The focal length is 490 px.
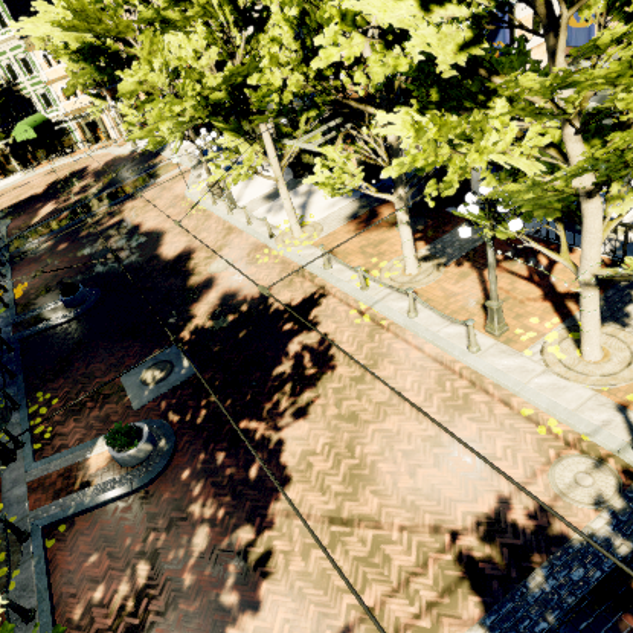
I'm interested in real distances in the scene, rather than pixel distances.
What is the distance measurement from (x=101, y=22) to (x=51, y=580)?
20.0 metres

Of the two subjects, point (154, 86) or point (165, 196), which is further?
point (165, 196)

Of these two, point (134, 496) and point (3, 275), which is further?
point (3, 275)

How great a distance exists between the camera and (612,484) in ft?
27.7

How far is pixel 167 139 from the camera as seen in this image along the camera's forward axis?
2159cm

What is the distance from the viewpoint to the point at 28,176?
1709 inches

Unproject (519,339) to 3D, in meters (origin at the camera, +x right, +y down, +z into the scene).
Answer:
(4.47, 0.53, 11.37)

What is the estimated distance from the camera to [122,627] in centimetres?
843

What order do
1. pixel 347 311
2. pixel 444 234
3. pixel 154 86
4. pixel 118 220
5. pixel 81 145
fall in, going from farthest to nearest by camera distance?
1. pixel 81 145
2. pixel 118 220
3. pixel 154 86
4. pixel 444 234
5. pixel 347 311

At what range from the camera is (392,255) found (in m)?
15.5

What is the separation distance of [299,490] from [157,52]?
18.3 metres

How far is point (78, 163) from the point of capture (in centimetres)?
4148

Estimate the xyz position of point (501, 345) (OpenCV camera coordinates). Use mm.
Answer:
(4065, 661, 11333)

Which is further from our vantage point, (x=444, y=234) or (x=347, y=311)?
(x=444, y=234)

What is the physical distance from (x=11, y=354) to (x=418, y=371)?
48.7 feet

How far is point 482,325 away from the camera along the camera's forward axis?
12.0 m

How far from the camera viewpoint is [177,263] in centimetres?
1975

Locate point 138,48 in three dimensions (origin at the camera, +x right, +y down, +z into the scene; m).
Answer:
(-7.89, -11.76, 20.92)

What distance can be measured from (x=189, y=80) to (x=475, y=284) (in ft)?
30.6

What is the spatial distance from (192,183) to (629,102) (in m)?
23.9

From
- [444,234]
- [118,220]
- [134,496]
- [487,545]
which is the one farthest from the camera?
[118,220]

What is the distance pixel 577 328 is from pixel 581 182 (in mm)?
4442

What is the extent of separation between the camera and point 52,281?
72.2ft
